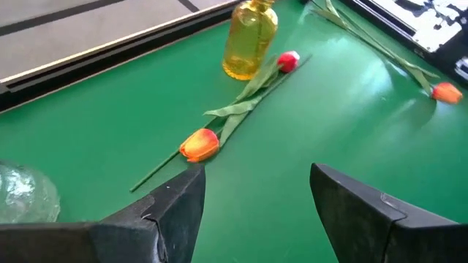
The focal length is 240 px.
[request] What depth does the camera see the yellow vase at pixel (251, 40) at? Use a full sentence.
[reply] The estimated depth of the yellow vase at pixel (251, 40) from the camera is 0.322 m.
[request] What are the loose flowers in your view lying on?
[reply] The green surface
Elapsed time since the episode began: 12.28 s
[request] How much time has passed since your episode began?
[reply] 12.28 s have passed since the episode began.
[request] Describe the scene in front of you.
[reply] A green surface holds several tulips with long stems, in red and orange tones. A yellow, see-through glass container stands near the top, and a clear, rounded object is at the left edge. The dark fingers of your gripper reach in from the bottom.
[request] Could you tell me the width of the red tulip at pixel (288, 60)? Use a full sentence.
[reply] The true width of the red tulip at pixel (288, 60) is 0.033 m.
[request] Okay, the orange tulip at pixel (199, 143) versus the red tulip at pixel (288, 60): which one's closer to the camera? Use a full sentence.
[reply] Of the orange tulip at pixel (199, 143) and the red tulip at pixel (288, 60), the shallower in depth is the orange tulip.
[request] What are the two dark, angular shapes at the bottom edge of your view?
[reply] They are the fingers of your own gripper.
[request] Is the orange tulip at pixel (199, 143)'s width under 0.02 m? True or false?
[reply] false
